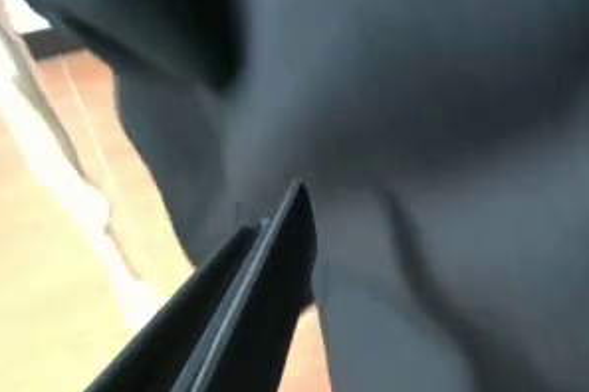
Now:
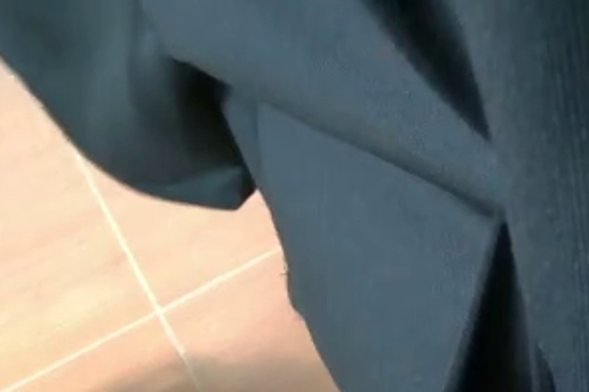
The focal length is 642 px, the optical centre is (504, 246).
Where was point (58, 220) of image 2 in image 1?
[104, 275]
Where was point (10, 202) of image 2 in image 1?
[61, 255]
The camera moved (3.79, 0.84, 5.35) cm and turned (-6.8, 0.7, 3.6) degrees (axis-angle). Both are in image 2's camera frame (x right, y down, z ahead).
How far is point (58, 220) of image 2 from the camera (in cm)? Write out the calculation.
Match in image 1: (104, 275)
Lens distortion: too large to triangulate
Estimated depth: about 123.6 cm
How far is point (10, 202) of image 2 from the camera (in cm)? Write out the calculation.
Match in image 1: (61, 255)
Lens distortion: too large to triangulate
Estimated depth: about 124.5 cm
